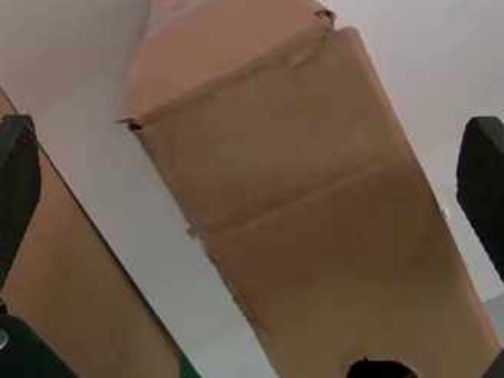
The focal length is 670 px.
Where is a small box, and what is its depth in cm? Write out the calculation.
Pixel: (297, 189)
Edge pixels: (206, 252), (407, 140)
Size in pixels = √((407 − 206)² + (252 − 140)²) = 230 px
Actual size ≈ 5.0 cm
Distance = focal length × actual size ÷ size in pixels = 670 × 5.0 ÷ 230 = 14.6 cm
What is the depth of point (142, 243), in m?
0.441
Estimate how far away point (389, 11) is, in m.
0.396
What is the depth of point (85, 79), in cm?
39.8
